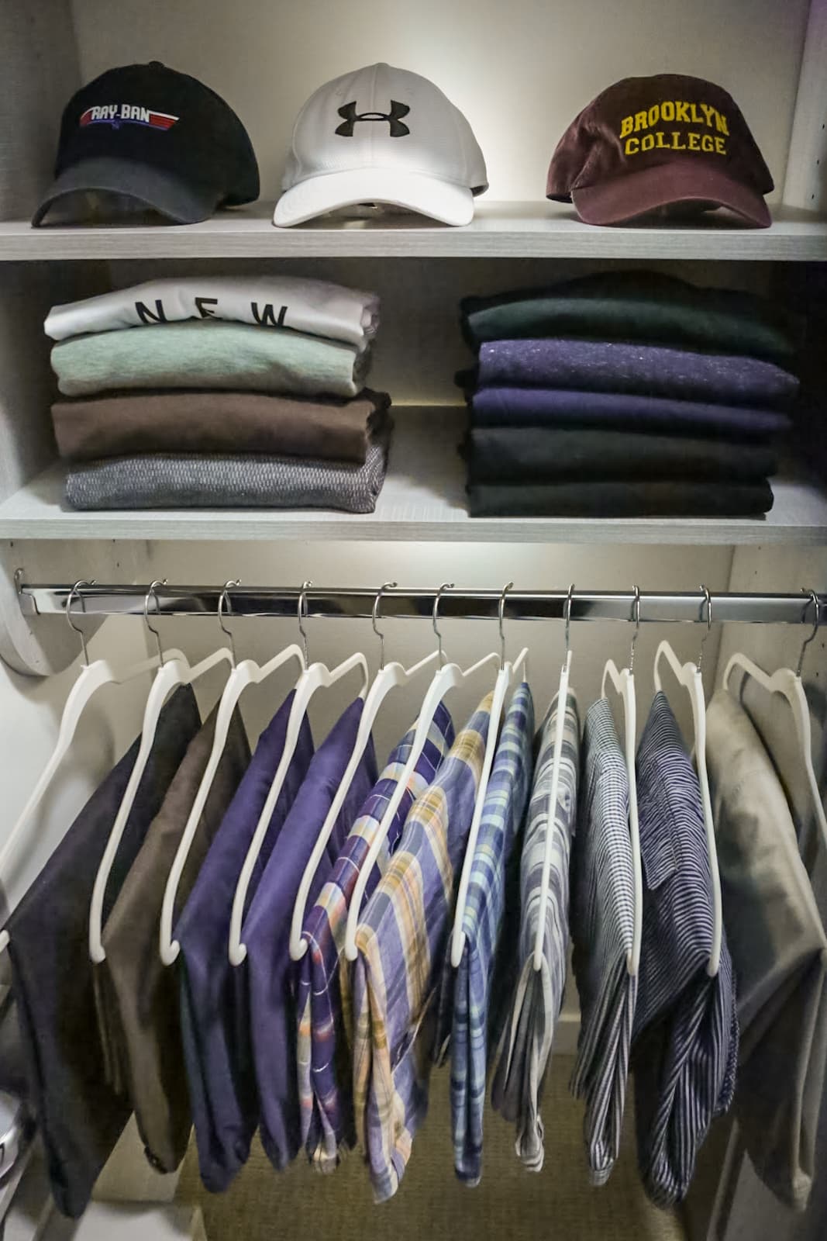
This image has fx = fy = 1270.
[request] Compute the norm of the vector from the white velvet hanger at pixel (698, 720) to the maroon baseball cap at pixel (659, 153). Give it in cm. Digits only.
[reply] 47.2
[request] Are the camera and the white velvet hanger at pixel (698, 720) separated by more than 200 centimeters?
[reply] no
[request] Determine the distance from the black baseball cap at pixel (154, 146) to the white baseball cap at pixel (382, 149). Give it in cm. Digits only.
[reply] 19.4
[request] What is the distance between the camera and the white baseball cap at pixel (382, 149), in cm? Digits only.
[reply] 106.2
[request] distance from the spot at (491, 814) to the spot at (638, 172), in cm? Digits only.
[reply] 54.8
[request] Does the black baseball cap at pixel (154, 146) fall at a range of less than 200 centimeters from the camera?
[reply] yes
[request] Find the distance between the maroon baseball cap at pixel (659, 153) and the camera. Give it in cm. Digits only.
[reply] 105.4
